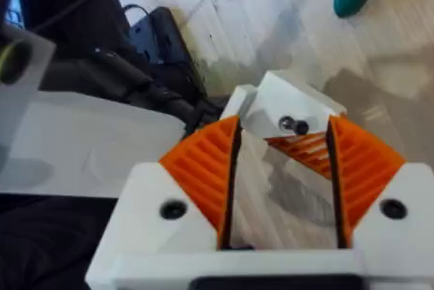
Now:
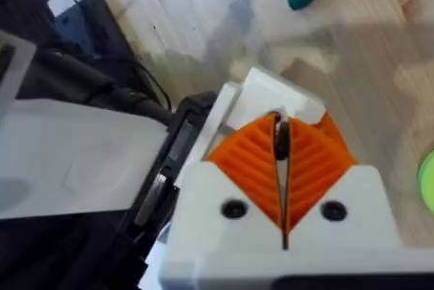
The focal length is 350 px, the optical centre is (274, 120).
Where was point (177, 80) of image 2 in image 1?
[227, 86]
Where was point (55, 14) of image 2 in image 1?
[131, 24]
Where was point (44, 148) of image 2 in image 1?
[69, 133]
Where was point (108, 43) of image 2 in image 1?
[170, 50]
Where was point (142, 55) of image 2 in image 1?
[199, 62]
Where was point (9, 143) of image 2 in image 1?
[38, 125]
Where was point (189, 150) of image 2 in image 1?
hidden
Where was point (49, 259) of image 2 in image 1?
hidden
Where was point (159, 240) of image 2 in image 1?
hidden
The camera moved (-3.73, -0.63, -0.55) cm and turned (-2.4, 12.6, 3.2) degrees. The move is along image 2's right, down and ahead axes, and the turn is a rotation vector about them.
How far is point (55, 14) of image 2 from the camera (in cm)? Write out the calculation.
Match in image 1: (131, 24)
Lens distortion: small
Corrected for the turn = (131, 24) rotated by (2.4, -12.6, -3.2) degrees = (21, 6)
Parallax in x = 21 - 55 = -34 px
Pixels from centre = 21 - 274 = -253 px
Depth = (focal length * move right - pixels from centre * move ahead) / parallax = (350 * (-3.73) - (-253) * (-0.55)) / (-34) = (-1305.5 - 139.15) / (-34) = -1444.65 / (-34) = 42.5 cm
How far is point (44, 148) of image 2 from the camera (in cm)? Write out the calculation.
Match in image 1: (69, 133)
Lens distortion: small
Corrected for the turn = (69, 133) rotated by (2.4, -12.6, -3.2) degrees = (-51, 135)
Parallax in x = -51 - 44 = -95 px
Pixels from centre = -51 - 274 = -325 px
Depth = (focal length * move right - pixels from centre * move ahead) / parallax = (350 * (-3.73) - (-325) * (-0.55)) / (-95) = (-1305.5 - 178.75) / (-95) = -1484.25 / (-95) = 15.6 cm
